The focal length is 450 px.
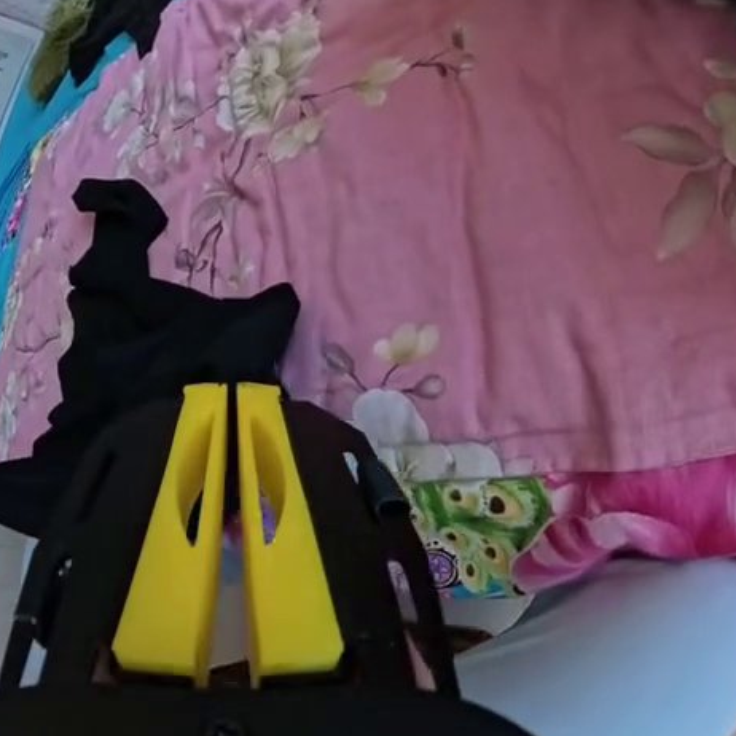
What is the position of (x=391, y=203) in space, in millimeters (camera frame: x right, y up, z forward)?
(21, 120, 325)

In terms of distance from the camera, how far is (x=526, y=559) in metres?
0.263

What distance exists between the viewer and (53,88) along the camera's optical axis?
3.187 ft

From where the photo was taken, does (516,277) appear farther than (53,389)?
No

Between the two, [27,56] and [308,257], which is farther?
[27,56]

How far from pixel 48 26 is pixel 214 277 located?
4.667ft

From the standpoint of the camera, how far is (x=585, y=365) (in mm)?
247

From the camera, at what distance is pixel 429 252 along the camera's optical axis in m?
0.304

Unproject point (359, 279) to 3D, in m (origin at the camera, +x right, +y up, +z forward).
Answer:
(-0.005, 0.064, 0.328)

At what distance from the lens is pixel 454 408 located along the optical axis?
0.283m

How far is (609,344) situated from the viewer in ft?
0.791

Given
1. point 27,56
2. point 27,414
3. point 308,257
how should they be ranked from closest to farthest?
1. point 308,257
2. point 27,414
3. point 27,56

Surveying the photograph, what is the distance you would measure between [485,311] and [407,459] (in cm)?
10.6

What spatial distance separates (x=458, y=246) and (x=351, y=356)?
0.345 ft

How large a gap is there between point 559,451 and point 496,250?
0.125 metres

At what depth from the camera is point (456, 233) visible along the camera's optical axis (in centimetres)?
29.6

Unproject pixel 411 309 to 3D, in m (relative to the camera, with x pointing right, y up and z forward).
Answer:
(0.030, 0.039, 0.305)

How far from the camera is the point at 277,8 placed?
0.453m

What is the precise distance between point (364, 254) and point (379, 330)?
60 mm

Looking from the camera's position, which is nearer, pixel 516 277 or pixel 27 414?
pixel 516 277

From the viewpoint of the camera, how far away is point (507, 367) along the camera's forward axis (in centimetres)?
27.0

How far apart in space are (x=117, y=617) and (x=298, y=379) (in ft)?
0.947

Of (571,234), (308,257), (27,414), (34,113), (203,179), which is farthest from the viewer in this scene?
(34,113)
